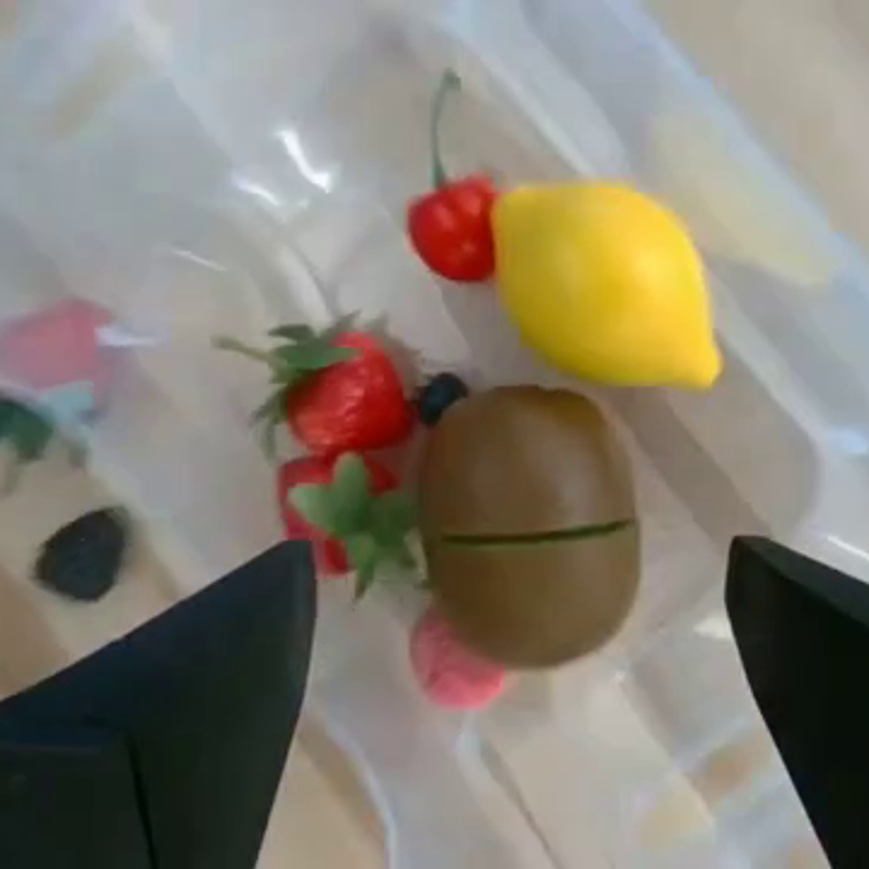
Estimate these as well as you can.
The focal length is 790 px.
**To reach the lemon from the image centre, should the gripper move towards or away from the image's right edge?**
Towards.

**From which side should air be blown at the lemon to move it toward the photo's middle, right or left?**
Right.

